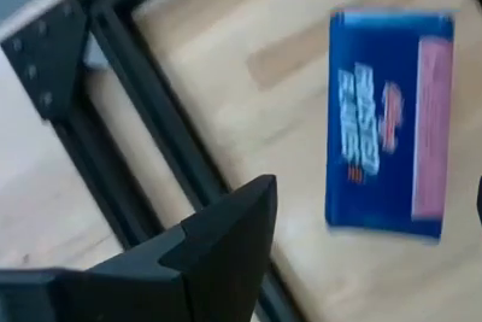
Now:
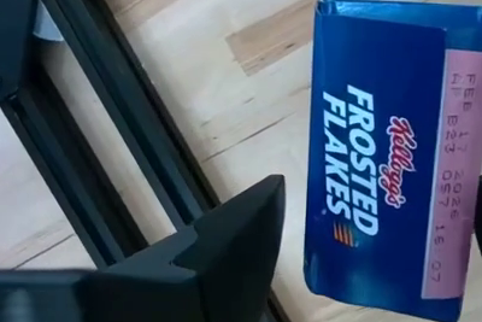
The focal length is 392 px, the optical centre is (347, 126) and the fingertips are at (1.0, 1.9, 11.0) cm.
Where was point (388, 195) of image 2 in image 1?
[385, 143]
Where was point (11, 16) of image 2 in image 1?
[66, 47]
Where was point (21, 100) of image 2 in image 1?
[69, 118]
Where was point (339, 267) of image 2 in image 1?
[352, 201]
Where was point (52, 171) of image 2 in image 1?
[94, 179]
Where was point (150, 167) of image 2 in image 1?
[180, 170]
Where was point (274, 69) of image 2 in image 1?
[285, 84]
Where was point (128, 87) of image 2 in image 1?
[161, 103]
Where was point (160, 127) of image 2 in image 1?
[188, 135]
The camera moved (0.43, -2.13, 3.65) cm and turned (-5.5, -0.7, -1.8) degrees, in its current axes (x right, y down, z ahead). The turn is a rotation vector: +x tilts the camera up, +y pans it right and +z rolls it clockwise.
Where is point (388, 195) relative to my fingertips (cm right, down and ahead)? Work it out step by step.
Match in image 1: (385, 143)
Lens distortion: small
Without the rotation = (385, 143) rotated by (5.5, 0.7, 1.8) degrees = (390, 107)
Shift in y = 107 − 195 = -88 px
Pixels from centre = 107 − 126 = -19 px
Depth = (focal length × move down − pixels from centre × move ahead) / shift = (392 × (-2.13) − (-19) × 3.65) / (-88) = (-834.96 − (-69.35)) / (-88) = -765.61 / (-88) = 8.7 cm
Right of the camera = (x − centre x) × depth / focal length = (388 − 347) × 8.7 / 392 = 0.9 cm
Down from the camera = (y − centre y) × depth / focal length = (195 − 126) × 8.7 / 392 = 1.5 cm
Offset = (right, down, depth) − fingertips = (0.9, 1.5, 8.7) − (1.0, 1.9, 11.0) = (-0.1, -0.4, -2.3) cm
If I closed now, would that point be between the fingertips? maybe
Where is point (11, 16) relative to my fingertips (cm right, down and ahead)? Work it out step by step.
Match in image 1: (66, 47)
Lens distortion: small
Without the rotation = (66, 47) rotated by (5.5, 0.7, 1.8) degrees = (69, -1)
Shift in x = 69 − 11 = 58 px
Pixels from centre = 69 − 347 = -278 px
Depth = (focal length × move right − pixels from centre × move ahead) / shift = (392 × 0.43 − (-278) × 3.65) / 58 = (168.56 − (-1014.7)) / 58 = 1183.26 / 58 = 20.4 cm
Right of the camera ≈ -17.7 cm
Down from the camera ≈ -5.8 cm
Offset = (right, down, depth) − fingertips = (-17.7, -5.8, 20.4) − (1.0, 1.9, 11.0) = (-18.7, -7.7, 9.4) cm
If I closed now, would that point be between the fingertips? no
